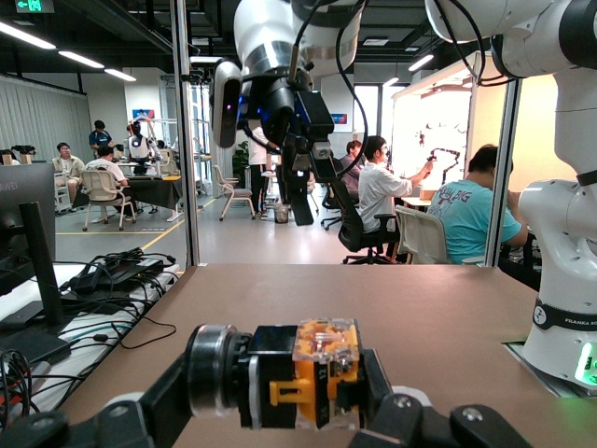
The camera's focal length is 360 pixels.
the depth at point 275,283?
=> Approx. 50.7 inches.
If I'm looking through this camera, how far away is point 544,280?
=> Approx. 29.6 inches.
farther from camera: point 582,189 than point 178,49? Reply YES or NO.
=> NO.
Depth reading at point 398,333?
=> Approx. 36.7 inches.
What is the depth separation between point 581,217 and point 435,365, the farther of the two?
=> Approx. 5.9 inches.
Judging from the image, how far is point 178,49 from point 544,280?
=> Approx. 51.8 inches.
